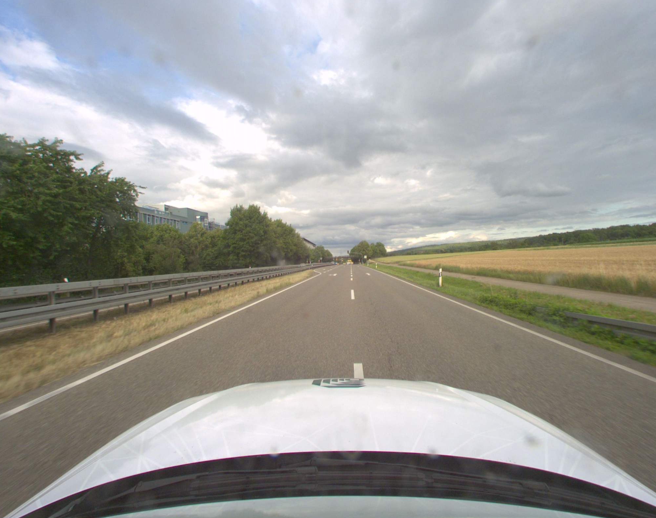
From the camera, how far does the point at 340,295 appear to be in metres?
13.7

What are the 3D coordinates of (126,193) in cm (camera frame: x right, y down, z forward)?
(-1654, -528, 2640)

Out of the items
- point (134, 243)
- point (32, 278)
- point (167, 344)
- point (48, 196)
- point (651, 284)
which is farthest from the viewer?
point (134, 243)

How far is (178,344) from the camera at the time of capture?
592cm

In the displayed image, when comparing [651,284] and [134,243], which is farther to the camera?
[134,243]

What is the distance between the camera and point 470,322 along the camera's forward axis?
7426 mm

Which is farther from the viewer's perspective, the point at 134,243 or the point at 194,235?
the point at 194,235

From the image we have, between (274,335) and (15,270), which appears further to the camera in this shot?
(15,270)

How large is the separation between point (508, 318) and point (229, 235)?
187 feet

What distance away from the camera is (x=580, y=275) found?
1896 cm

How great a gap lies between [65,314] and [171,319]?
7.78ft

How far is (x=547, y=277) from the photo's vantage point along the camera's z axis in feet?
71.2

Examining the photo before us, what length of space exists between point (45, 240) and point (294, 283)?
1484 cm

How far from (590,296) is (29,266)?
31716 mm

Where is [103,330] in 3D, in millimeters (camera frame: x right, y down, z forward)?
(-5390, 1702, 7740)

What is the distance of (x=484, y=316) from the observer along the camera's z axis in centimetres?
816

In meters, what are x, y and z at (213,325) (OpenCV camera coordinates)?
(-2.77, 1.58, 7.75)

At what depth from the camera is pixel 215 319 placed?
8.41 meters

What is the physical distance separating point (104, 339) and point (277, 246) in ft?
228

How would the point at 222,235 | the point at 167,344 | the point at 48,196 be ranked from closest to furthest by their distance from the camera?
the point at 167,344, the point at 48,196, the point at 222,235

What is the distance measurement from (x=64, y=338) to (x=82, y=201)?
59.0 feet

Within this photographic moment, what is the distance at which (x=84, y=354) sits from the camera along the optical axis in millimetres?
5645

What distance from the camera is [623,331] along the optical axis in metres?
5.40
